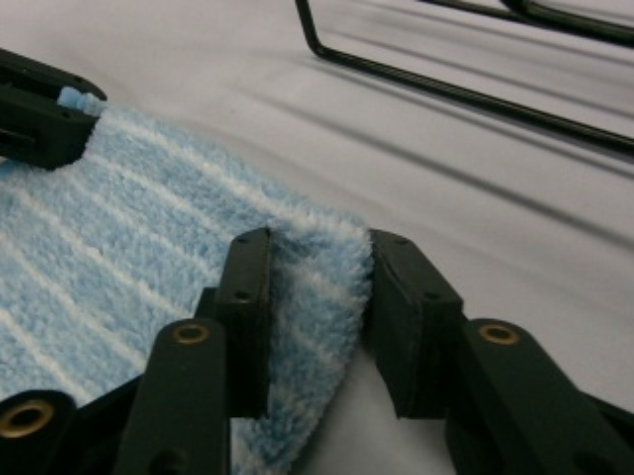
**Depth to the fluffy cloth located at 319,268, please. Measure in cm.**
9.3 cm

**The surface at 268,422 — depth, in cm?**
8.2 cm

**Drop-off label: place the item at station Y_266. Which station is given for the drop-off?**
Station Y_266

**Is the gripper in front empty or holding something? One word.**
Holding

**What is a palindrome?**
A palindrome is a word or phrase that reads the same forwards and backwards.

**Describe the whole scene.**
A black gripper in the foreground pinches the edge of a fluffy light blue cloth with white stripes. Another black gripper-like part holds the cloth at the left. Behind them is a pale surface, with black wire bars at the upper right.

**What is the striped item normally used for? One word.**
Drying

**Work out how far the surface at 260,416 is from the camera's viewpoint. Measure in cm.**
7.2 cm

